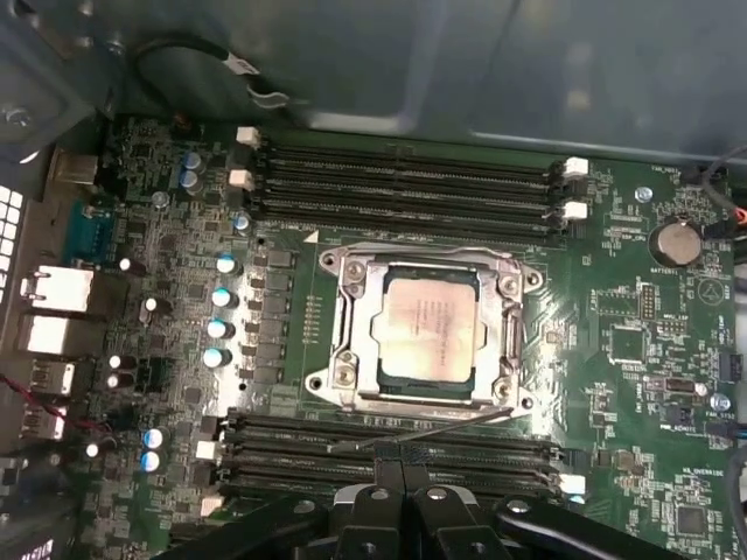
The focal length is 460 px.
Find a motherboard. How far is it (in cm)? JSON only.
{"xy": [630, 351], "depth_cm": 21.1}
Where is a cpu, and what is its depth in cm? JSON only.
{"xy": [431, 326], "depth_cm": 20.4}
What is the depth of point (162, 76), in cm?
19.0
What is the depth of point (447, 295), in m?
0.206
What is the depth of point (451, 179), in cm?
22.1
